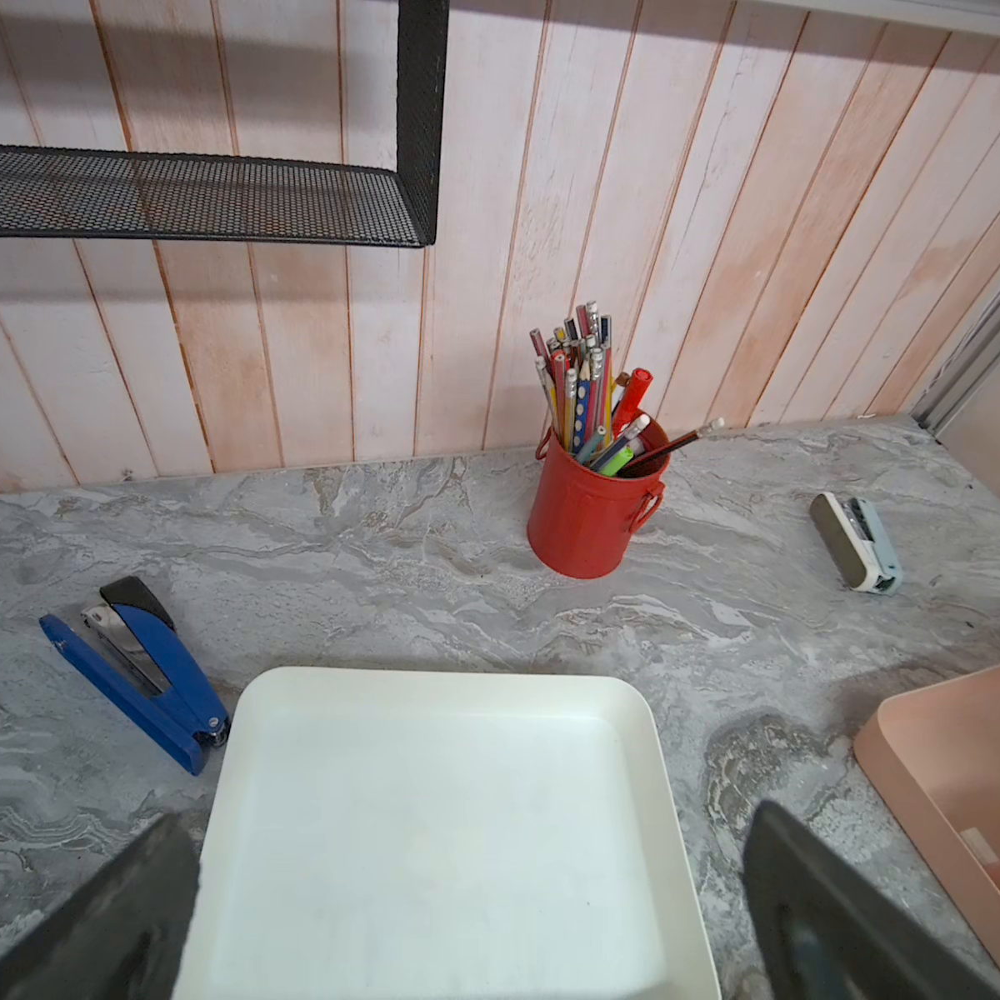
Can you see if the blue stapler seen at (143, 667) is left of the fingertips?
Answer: Yes
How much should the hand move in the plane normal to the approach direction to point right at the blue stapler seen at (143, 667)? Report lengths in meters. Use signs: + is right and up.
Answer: (-0.215, -0.165)
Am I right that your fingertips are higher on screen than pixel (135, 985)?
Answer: Yes
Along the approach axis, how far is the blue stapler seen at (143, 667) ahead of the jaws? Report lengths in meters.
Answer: 0.225
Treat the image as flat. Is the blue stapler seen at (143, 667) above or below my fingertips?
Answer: Above
